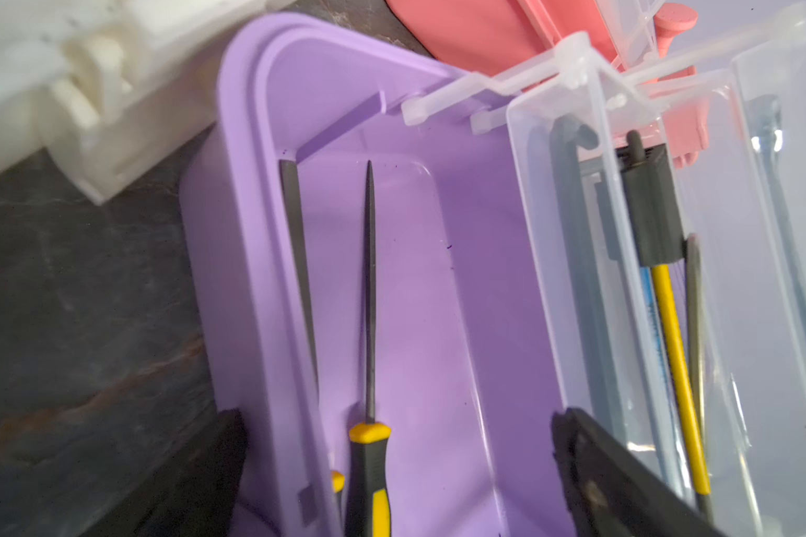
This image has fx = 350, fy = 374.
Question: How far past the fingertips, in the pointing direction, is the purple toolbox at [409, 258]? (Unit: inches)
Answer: 3.8 inches

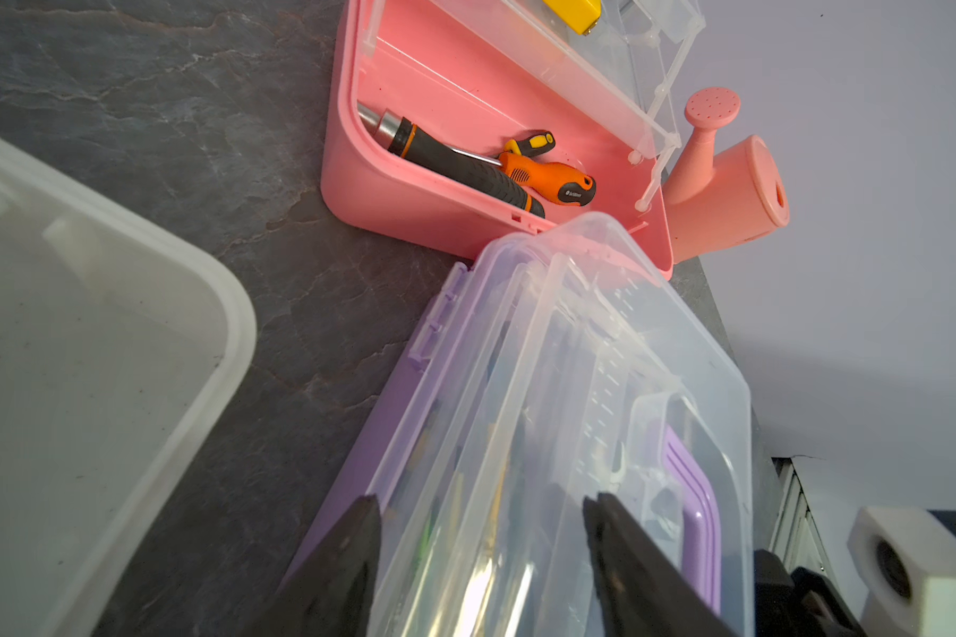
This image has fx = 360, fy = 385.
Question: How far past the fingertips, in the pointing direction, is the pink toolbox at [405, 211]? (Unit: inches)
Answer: 4.9 inches

